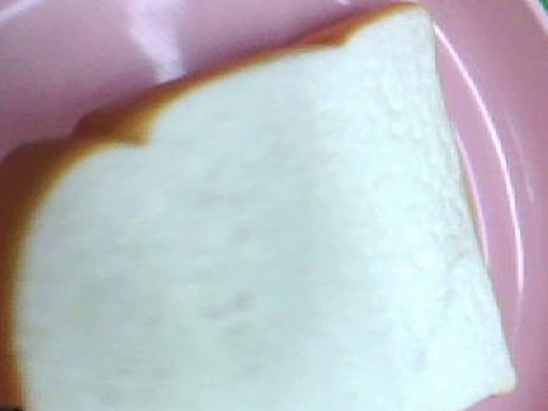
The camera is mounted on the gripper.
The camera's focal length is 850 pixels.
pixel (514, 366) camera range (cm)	25.0
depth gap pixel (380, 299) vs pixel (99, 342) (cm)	3.6
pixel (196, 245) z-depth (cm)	18.9
